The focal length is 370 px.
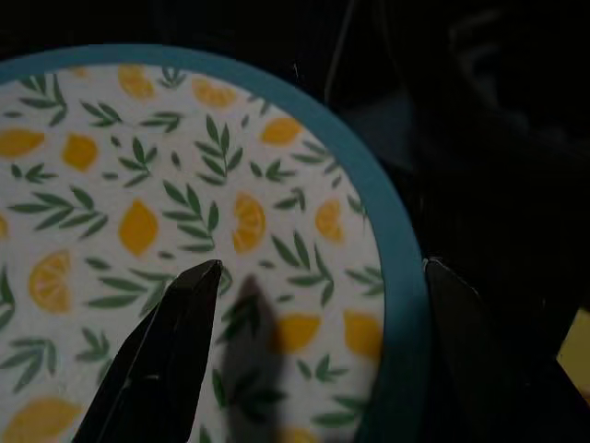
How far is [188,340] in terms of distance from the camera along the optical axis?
0.082 meters

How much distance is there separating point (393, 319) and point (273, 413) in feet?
0.160

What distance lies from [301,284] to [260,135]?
2.70 inches

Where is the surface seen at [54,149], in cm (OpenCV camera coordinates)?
(-9.6, -2.7, 14.9)

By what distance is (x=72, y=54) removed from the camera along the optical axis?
0.553ft

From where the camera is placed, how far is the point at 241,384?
0.115 metres

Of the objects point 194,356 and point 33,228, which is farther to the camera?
point 33,228

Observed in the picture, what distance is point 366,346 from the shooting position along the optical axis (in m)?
0.122

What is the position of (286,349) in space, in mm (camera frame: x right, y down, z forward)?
(-3, 43, 122)

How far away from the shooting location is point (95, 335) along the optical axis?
0.119 metres

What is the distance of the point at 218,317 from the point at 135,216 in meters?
0.050

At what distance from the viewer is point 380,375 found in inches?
4.62

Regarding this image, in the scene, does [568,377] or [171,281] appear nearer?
[568,377]

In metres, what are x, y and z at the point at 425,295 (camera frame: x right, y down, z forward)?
(0.045, 0.027, 0.129)

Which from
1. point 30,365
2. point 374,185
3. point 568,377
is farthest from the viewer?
point 374,185

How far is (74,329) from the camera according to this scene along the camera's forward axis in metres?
0.119

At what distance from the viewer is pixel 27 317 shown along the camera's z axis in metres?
0.119

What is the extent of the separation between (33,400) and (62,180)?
77 mm

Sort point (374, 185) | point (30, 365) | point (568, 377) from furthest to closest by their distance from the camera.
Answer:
point (374, 185), point (30, 365), point (568, 377)

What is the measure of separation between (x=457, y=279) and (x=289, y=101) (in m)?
0.113

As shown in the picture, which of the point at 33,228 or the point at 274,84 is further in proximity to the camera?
the point at 274,84

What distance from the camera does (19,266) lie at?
126mm

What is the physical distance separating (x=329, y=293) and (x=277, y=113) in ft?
0.275
